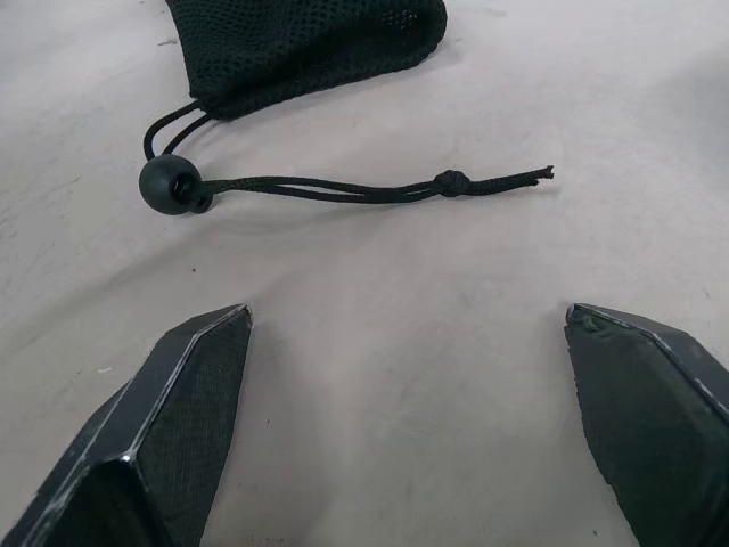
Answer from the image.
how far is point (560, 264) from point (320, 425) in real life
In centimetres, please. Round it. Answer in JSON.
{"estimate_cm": 7}

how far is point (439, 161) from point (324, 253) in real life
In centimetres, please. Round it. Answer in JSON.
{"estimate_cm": 5}

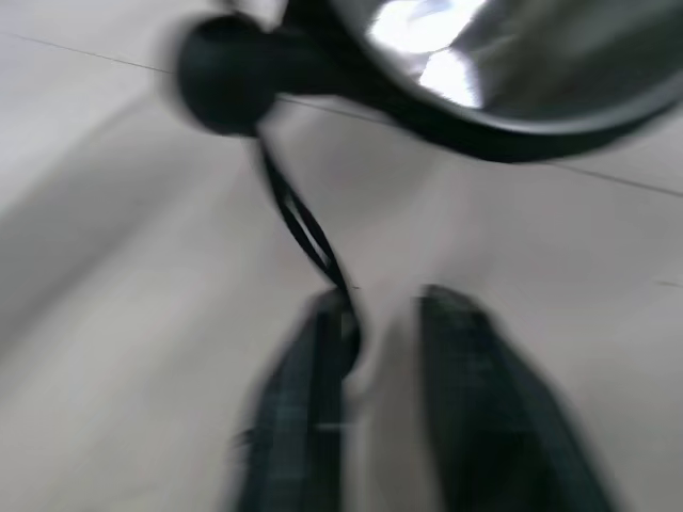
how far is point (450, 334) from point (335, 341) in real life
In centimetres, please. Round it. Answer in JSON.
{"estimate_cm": 2}

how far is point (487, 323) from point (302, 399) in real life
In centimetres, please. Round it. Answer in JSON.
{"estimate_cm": 4}

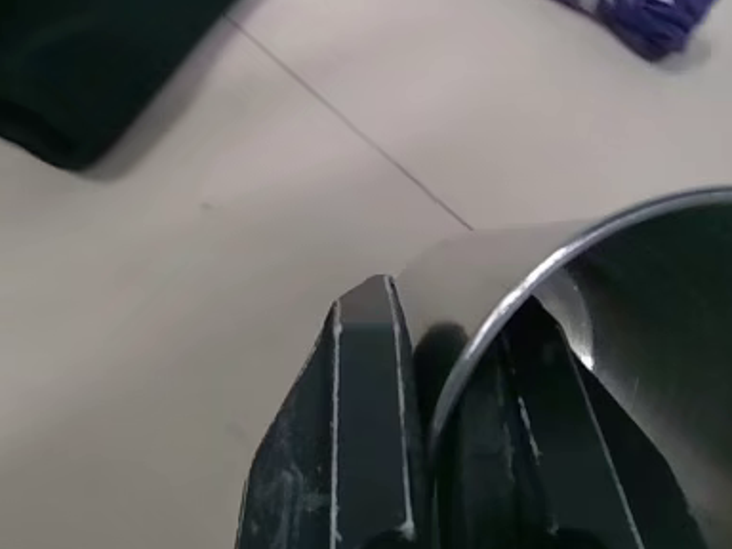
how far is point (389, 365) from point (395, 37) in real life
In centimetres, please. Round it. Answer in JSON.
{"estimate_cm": 31}

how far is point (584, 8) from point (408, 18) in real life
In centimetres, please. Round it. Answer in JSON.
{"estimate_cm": 11}

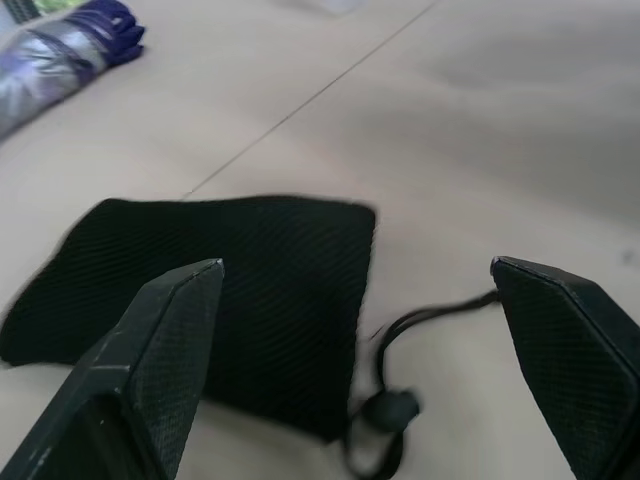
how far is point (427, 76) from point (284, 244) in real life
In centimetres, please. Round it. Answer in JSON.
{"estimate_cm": 21}

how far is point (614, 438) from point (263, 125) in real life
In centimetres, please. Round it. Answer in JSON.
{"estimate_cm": 25}

